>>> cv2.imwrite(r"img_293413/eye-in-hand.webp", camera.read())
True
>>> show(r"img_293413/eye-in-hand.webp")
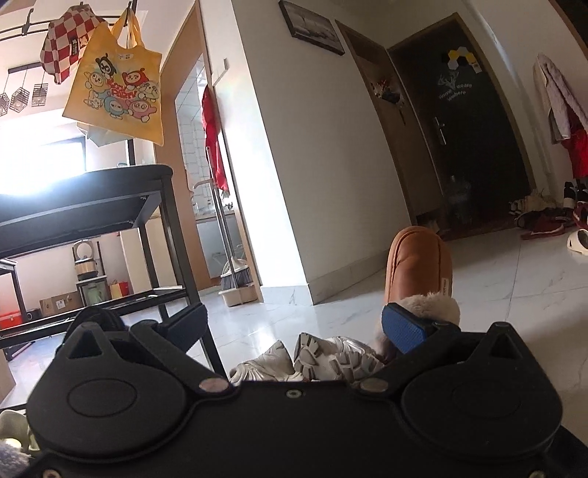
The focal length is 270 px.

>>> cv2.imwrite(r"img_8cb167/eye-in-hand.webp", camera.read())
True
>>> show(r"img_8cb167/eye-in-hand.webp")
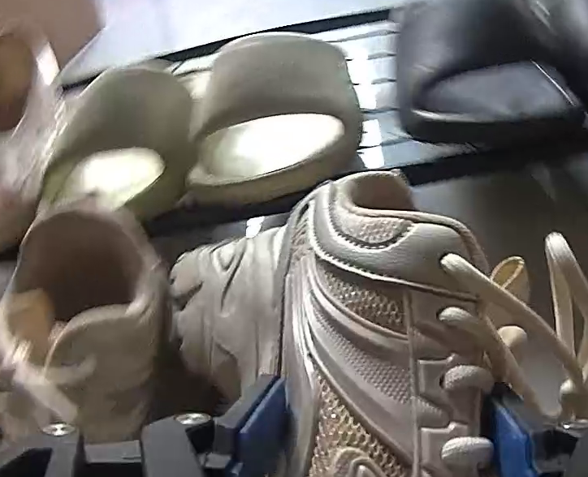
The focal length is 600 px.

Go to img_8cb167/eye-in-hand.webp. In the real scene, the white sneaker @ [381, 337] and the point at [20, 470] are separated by 0.08 metres, point to point.
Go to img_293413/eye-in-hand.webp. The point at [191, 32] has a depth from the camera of 1.64 metres.
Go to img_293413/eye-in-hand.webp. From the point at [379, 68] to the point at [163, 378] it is 2.80 metres.
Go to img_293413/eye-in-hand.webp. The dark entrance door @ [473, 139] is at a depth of 2.03 metres.
